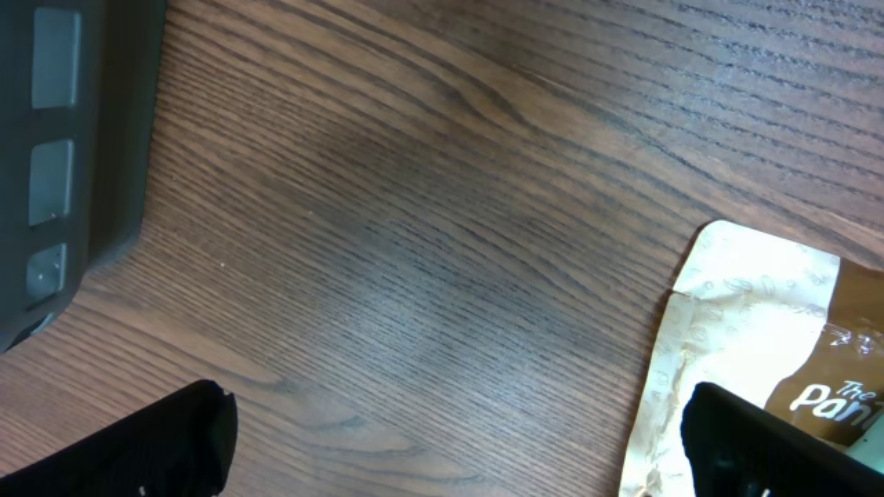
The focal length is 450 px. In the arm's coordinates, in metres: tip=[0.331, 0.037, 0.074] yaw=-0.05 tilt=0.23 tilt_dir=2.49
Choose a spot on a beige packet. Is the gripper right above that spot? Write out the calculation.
Beige packet: pixel (771, 323)
Going straight down, the gripper lands at: (483, 272)
Error right in the picture ≈ 0.097 m
Error up in the picture ≈ -0.005 m
Picture right, in the arm's axes = (cos(yaw), sin(yaw)) = (cos(-0.05), sin(-0.05)) = (0.999, -0.050)
Picture up, in the arm's axes = (-sin(yaw), cos(yaw)) = (0.050, 0.999)
Move = error right * picture right + error up * picture up = 0.097 * (0.999, -0.050) + (-0.005) * (0.050, 0.999) = (0.097, -0.010) m
Target = tip + move = (0.331, 0.037) + (0.097, -0.010) = (0.428, 0.027) m
Length of the move = sqrt(0.097^2 + (-0.010)^2) = 0.098 m
Lined up (within 0.02 m)? 0.098 >= 0.02, so no
